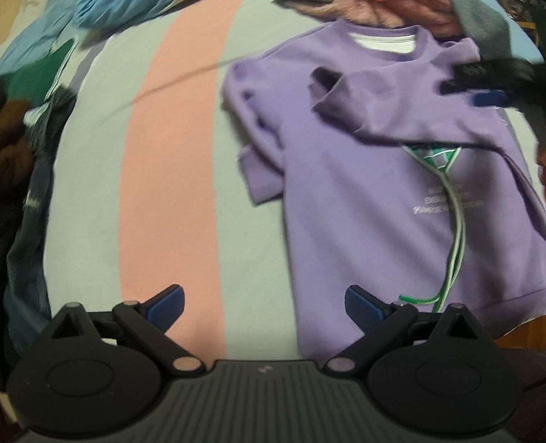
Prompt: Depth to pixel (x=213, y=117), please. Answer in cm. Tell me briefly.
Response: From the viewpoint of this photo, pixel (x=213, y=117) is 35.4 centimeters away.

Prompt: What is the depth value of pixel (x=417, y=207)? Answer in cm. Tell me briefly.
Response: Looking through the camera, pixel (x=417, y=207) is about 28.4 centimeters away.

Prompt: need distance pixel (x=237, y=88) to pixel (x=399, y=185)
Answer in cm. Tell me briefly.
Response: Pixel (x=399, y=185) lies at a distance from pixel (x=237, y=88) of about 24.8 centimeters.

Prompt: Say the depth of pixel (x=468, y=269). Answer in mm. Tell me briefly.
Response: The distance between the lens and pixel (x=468, y=269) is 261 millimeters.

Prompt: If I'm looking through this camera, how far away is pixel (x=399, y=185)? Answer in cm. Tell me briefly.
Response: Pixel (x=399, y=185) sits 29.2 centimeters from the camera.

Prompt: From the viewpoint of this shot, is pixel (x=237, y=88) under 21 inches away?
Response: Yes.

